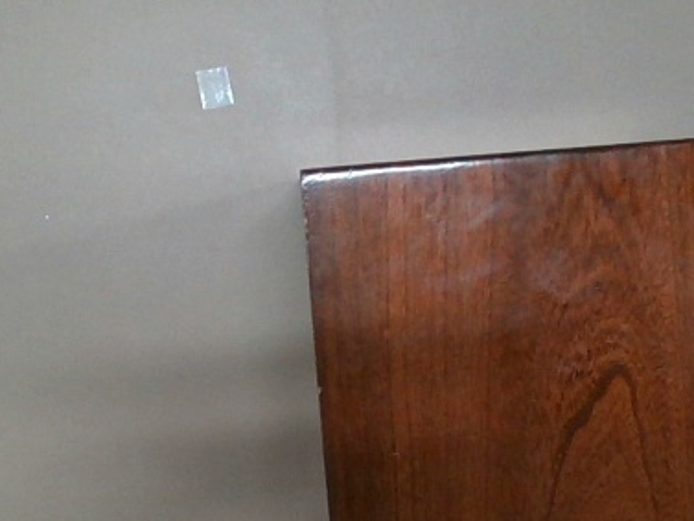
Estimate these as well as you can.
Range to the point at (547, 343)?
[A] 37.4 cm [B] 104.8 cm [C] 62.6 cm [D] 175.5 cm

[A] 37.4 cm

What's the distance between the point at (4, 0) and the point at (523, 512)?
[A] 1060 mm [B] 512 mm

[B] 512 mm

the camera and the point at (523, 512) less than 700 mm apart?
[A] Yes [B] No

[A] Yes

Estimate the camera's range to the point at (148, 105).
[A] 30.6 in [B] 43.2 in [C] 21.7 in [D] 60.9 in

[C] 21.7 in

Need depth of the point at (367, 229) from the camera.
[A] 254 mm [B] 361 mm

[B] 361 mm

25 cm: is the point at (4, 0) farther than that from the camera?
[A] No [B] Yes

[B] Yes

